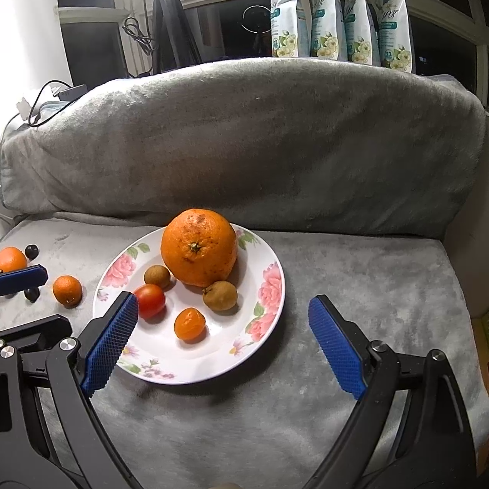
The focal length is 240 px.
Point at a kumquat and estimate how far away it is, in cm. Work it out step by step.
Position in the image: (190, 324)
Edges: (178, 314), (199, 335)
Size in pixels = sqrt((199 - 178)^2 + (335 - 314)^2) = 30 px
Physical size: about 2.4 cm
Distance = focal length * physical size / size in pixels = 240 * 2.4 / 30 = 19.2 cm
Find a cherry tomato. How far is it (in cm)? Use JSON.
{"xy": [150, 301], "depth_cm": 20.1}
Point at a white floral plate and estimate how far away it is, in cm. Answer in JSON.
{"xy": [266, 296], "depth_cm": 18.9}
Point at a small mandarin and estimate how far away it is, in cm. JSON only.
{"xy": [66, 290], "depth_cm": 22.1}
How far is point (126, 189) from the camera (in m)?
0.291
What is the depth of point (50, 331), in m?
0.101
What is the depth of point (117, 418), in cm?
13.4
